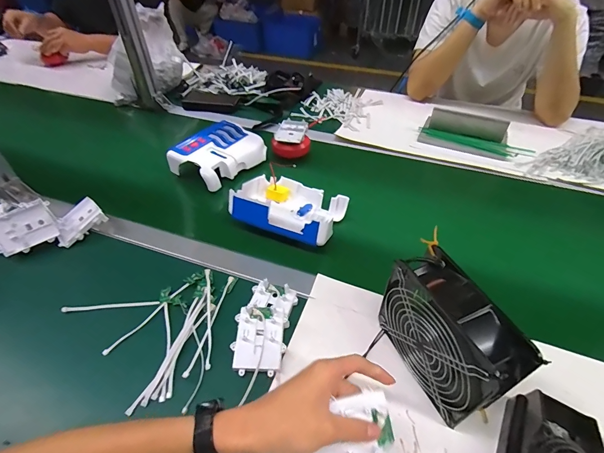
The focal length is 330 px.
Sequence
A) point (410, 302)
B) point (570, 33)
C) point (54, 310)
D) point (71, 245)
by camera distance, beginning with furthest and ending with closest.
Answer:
1. point (570, 33)
2. point (71, 245)
3. point (54, 310)
4. point (410, 302)

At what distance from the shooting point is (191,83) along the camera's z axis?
1.02 metres

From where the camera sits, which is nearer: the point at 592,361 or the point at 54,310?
the point at 592,361

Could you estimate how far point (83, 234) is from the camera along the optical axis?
22.58 inches

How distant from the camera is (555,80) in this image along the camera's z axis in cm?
79.8

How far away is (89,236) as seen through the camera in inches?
22.84

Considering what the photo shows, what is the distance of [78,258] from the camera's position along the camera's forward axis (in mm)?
552

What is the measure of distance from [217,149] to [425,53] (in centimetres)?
66.2

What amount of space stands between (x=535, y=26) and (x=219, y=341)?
1094 millimetres

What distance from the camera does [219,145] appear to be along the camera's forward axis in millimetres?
701

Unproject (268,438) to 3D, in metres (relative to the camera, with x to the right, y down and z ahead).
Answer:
(-0.027, 0.176, 0.276)

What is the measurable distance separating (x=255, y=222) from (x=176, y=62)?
2.112ft

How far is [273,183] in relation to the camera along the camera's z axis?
660mm

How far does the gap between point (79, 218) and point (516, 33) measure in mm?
1147

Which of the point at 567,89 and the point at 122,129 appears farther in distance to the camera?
the point at 122,129

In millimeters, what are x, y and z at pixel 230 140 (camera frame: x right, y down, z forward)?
(-156, -186, 720)

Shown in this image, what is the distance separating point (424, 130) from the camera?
0.82 m

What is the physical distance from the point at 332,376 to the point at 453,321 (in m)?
0.13

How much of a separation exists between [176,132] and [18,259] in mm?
587

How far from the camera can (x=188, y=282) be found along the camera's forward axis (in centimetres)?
50.6

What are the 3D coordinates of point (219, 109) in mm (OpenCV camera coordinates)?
(-231, -327, 930)

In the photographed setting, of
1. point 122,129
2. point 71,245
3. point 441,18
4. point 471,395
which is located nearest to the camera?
point 471,395

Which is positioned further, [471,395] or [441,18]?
[441,18]
